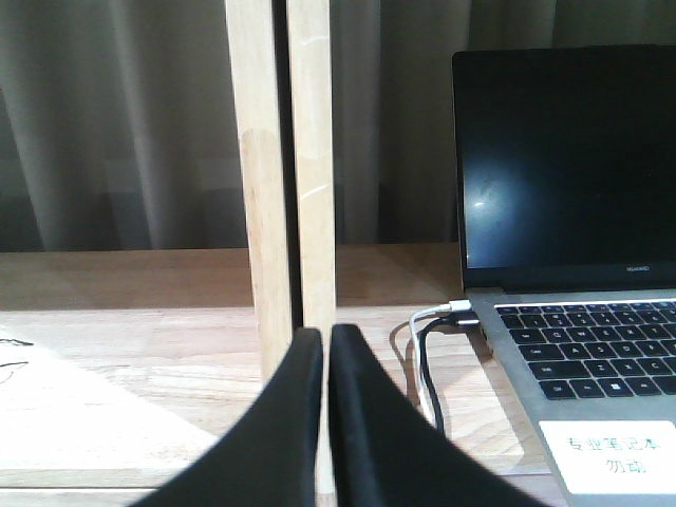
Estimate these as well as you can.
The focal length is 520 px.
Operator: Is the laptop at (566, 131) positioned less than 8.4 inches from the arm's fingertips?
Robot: Nope.
